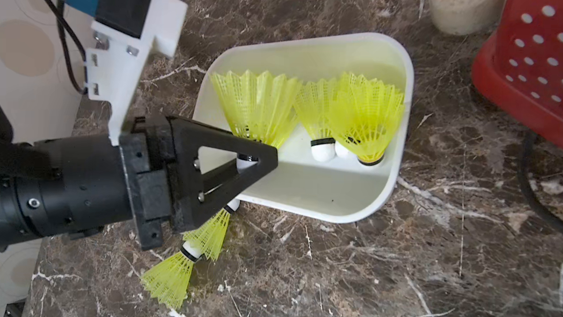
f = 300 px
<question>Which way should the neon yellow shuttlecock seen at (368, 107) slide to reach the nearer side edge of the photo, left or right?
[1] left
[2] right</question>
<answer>2</answer>
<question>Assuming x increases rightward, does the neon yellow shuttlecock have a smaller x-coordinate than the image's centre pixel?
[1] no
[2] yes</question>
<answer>1</answer>
